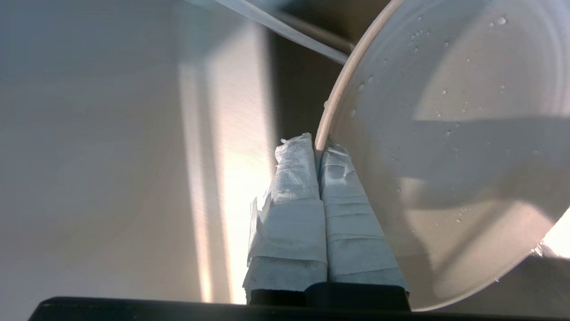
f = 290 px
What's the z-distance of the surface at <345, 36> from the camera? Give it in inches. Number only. 20
